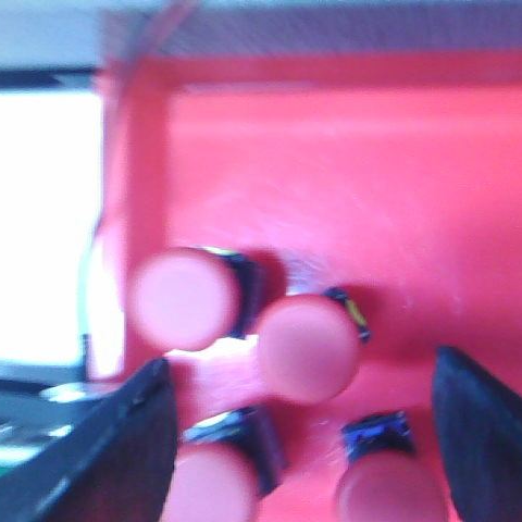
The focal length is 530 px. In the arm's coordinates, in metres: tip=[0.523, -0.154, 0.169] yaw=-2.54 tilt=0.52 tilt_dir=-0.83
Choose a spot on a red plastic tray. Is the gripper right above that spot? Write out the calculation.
Red plastic tray: pixel (410, 185)
Going straight down, the gripper lands at: (325, 372)
Gap right in the image ≈ 0.039 m
Gap up in the image ≈ 0.082 m
Image right, in the arm's axes = (cos(yaw), sin(yaw)) = (cos(-2.54), sin(-2.54)) = (-0.824, -0.566)
Image up, in the arm's axes = (-sin(yaw), cos(yaw)) = (0.566, -0.824)
Move = gap right × image right + gap up × image up = 0.039 × (-0.824, -0.566) + 0.082 × (0.566, -0.824) = (0.014, -0.090) m
Target = tip + move = (0.523, -0.154) + (0.014, -0.090) = (0.537, -0.244) m
Length of the move = √(0.014² + (-0.090)²) = 0.091 m
Lined up (within 0.02 m)? 0.091 ≥ 0.02, so no
